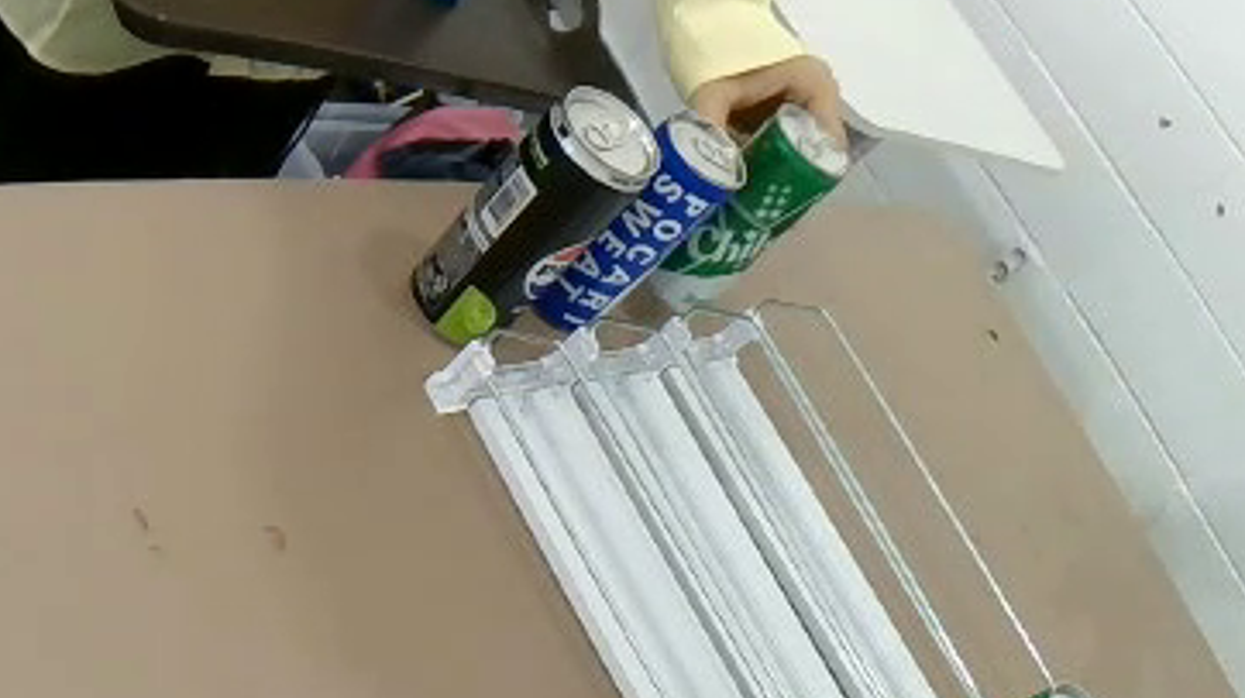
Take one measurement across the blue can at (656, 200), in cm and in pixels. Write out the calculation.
Actual size ≈ 13.2 cm
Edges: (542, 315), (724, 133)
Apparent size = √((724 - 542)² + (315 - 133)²) = 257 px
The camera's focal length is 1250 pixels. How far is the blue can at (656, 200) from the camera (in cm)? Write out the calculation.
Depth = focal length · actual size / apparent size = 1250 · 13.2 / 257 = 64.2 cm
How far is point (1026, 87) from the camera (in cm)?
203.4
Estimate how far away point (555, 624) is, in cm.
55.8
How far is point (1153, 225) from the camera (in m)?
1.96
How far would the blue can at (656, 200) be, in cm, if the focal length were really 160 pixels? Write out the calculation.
Depth = focal length · actual size / apparent size = 160 · 13.2 / 257 = 8.2 cm
